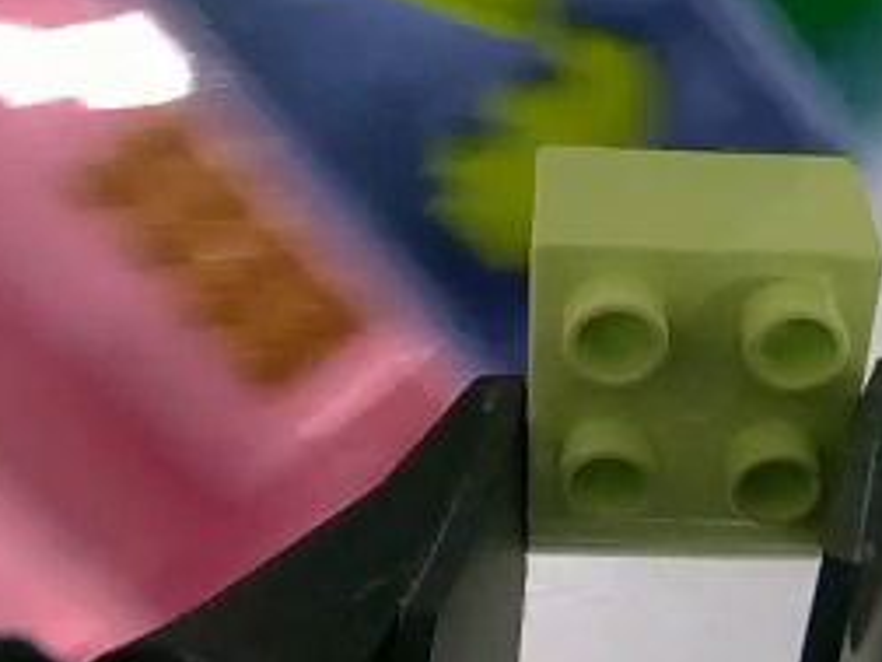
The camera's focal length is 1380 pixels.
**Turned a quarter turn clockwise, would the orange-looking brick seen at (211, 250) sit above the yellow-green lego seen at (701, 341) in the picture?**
Yes.

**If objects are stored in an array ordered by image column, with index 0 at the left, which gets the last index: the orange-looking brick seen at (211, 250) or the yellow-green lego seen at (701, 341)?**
The yellow-green lego.

